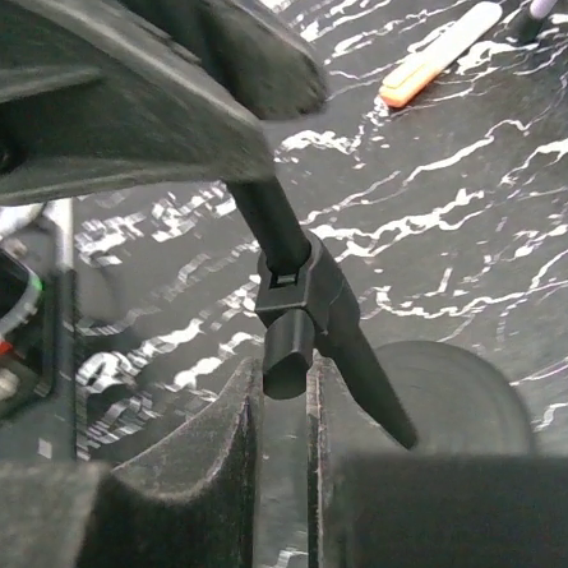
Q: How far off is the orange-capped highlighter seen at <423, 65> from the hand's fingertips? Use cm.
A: Around 33.5 centimeters
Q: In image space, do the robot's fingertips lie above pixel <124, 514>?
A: Yes
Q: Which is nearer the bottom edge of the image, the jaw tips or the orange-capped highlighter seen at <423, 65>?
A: The jaw tips
